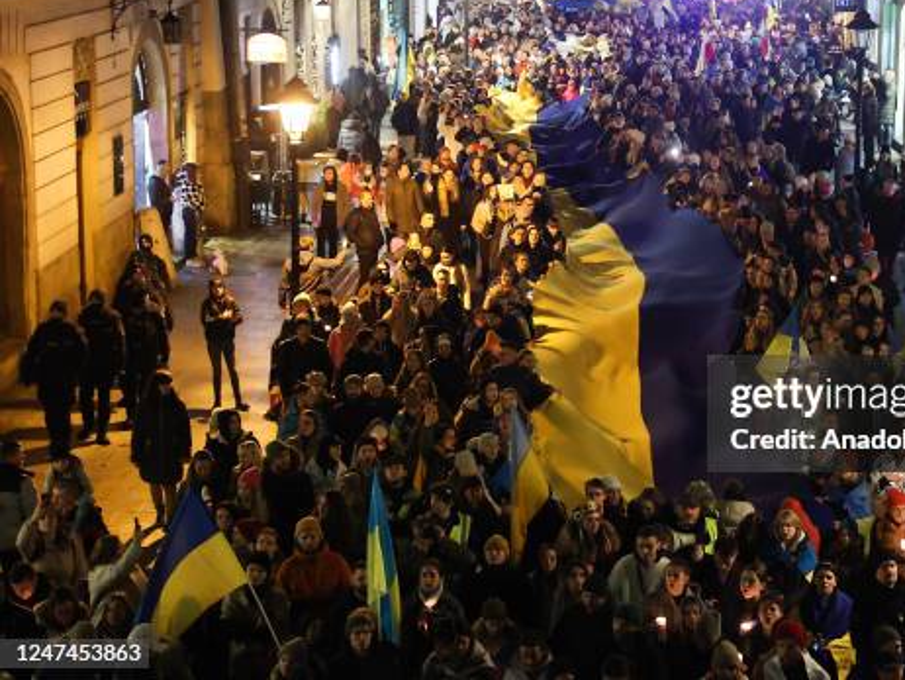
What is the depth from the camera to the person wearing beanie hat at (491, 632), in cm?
1101.6
